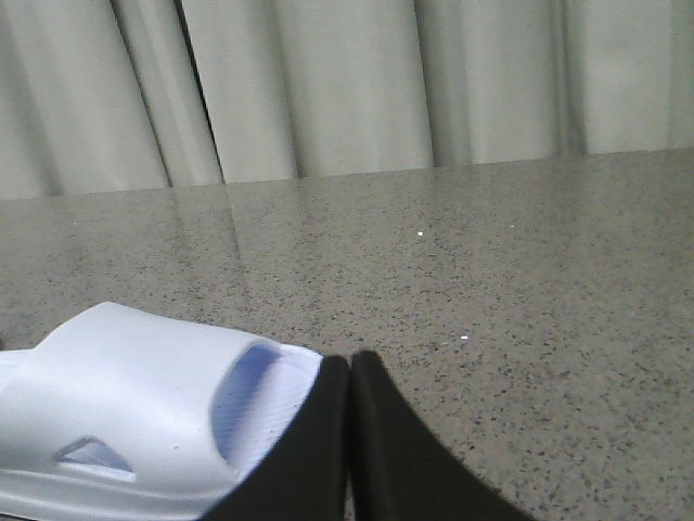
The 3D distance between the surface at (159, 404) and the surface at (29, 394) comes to 5cm.
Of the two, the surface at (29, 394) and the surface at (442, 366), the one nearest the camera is the surface at (29, 394).
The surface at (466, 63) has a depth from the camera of 58cm.
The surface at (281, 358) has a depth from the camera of 25cm.
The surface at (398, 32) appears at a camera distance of 57cm.
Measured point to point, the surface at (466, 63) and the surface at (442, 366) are 41cm apart.
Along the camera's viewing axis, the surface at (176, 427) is 19cm out.
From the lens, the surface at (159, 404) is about 20cm away.
